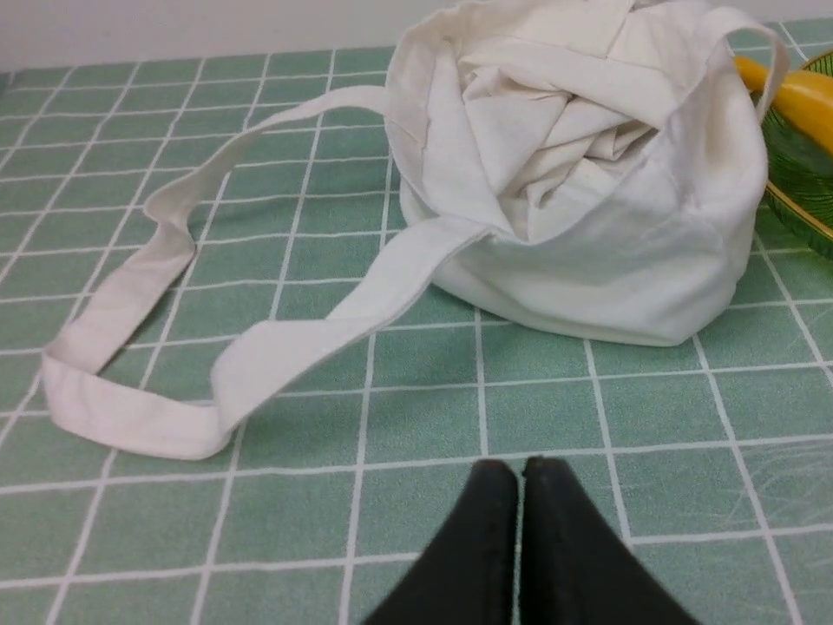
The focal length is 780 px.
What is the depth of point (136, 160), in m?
0.477
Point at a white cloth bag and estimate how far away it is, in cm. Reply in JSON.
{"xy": [587, 174], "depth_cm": 43.4}
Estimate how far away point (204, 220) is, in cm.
42.3
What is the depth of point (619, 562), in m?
0.086
